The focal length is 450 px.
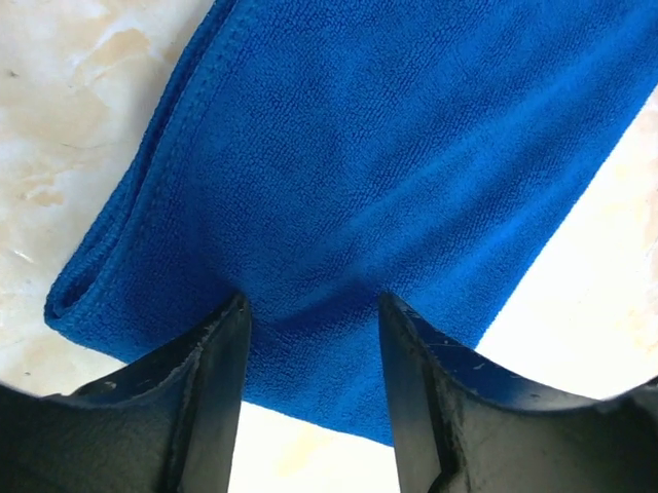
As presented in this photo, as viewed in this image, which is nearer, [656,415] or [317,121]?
[656,415]

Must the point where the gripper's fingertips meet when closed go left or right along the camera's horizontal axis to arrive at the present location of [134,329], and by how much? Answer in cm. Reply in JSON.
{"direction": "left", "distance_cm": 5.1}

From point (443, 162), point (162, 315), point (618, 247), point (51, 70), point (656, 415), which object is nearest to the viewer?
point (656, 415)

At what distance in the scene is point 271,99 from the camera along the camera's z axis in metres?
0.126

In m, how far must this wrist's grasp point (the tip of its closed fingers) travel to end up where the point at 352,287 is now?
0.017

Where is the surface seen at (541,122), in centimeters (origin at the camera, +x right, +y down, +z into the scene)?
(7.7, -4.5, 16.4)

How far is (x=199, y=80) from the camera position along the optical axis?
11.3cm

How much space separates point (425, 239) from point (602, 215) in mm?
122

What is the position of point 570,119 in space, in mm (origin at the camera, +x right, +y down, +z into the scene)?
(90, -47, 167)

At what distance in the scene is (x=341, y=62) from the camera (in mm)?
130

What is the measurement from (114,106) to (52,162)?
2.2cm

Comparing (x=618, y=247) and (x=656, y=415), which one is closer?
(x=656, y=415)

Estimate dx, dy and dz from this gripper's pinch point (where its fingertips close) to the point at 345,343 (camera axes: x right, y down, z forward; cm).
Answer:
(1.2, 1.7, 1.5)

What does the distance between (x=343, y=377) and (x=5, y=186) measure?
4.95 inches

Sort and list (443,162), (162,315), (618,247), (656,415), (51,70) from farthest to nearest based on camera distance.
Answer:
1. (618,247)
2. (443,162)
3. (162,315)
4. (51,70)
5. (656,415)

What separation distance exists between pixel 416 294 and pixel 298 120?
0.260 ft

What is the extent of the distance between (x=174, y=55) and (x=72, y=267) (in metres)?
0.064

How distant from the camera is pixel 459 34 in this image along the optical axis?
0.142 meters

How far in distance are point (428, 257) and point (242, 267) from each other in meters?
0.069

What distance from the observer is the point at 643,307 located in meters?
0.276

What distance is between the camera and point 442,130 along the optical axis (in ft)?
0.492

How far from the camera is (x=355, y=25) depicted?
0.421 ft

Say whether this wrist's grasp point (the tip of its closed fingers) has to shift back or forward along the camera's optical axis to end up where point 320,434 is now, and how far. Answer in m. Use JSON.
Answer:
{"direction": "forward", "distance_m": 0.046}

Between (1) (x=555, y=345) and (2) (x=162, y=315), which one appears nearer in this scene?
(2) (x=162, y=315)

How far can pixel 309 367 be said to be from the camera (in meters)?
0.162

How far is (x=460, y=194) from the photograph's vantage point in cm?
16.2

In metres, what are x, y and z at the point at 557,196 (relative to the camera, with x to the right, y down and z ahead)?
(0.089, -0.020, 0.176)
